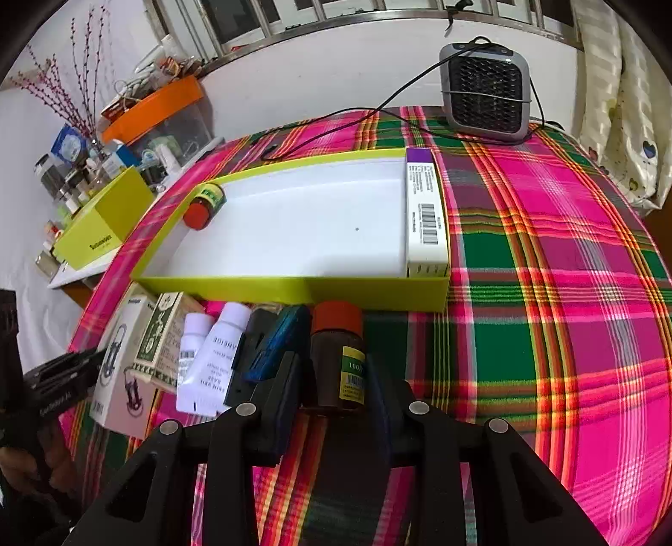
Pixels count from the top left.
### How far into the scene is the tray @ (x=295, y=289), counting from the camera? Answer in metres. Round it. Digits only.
0.16

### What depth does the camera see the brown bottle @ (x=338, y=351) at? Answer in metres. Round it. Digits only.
0.11

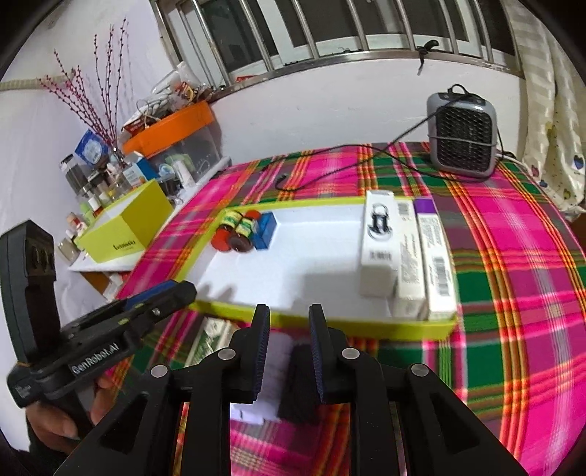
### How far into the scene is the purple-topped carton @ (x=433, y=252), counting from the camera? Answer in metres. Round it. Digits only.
0.16

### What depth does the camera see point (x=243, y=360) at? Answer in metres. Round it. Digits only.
0.08

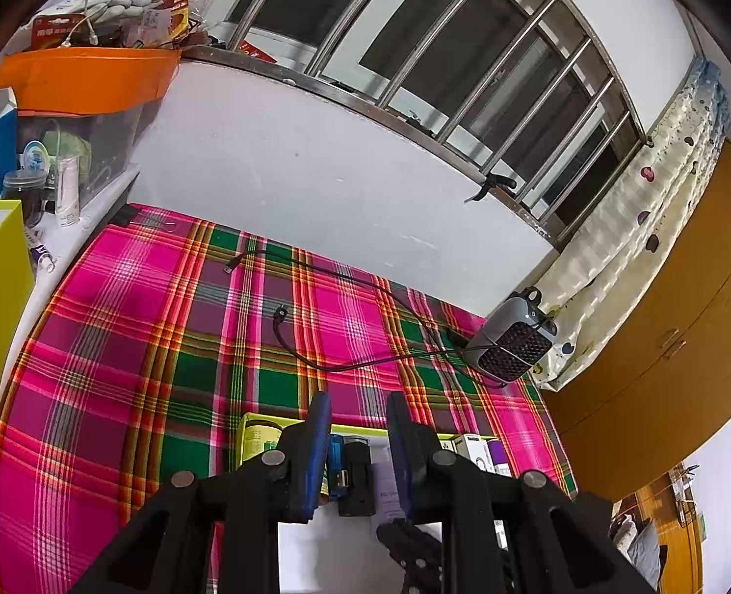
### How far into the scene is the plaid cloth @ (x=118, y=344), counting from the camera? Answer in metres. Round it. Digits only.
0.19

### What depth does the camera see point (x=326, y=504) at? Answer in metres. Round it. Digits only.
0.19

